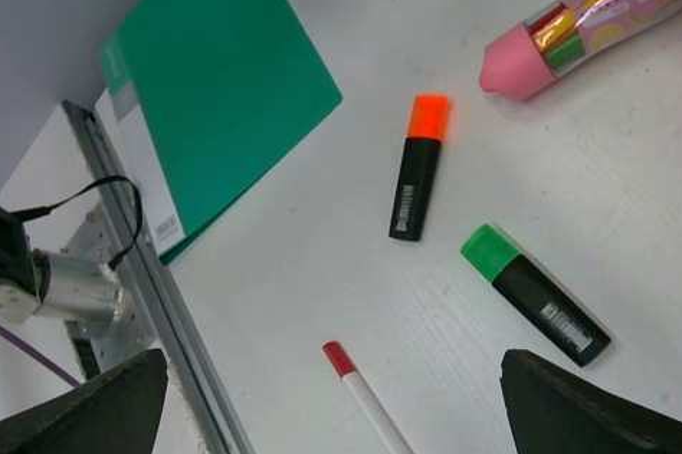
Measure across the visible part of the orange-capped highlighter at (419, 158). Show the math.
Actual span ≈ 10.4 cm
Edge pixels: (402, 238), (434, 95)
Span in the image = √((434 − 402)² + (238 − 95)²) = 147 px
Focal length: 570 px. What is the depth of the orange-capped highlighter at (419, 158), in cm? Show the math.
Depth = focal length × actual span ÷ span in the image = 570 × 10.4 ÷ 147 = 40.3 cm
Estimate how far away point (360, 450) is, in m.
0.40
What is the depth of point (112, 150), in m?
0.66
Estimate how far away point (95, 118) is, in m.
0.71
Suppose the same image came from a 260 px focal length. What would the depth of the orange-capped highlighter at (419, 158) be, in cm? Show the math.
Depth = focal length × actual span ÷ span in the image = 260 × 10.4 ÷ 147 = 18.4 cm
